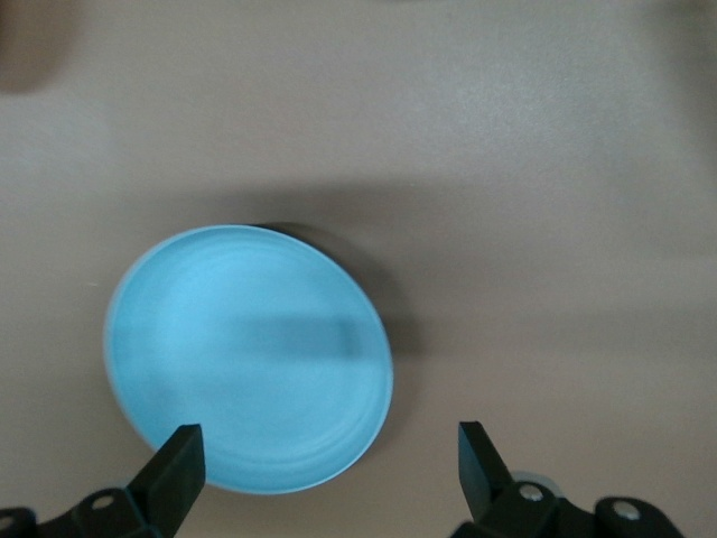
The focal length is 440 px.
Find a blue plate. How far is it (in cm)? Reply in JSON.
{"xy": [247, 359], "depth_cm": 31.7}
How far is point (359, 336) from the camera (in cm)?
29.8
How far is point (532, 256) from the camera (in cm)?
27.5
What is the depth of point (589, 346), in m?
0.285
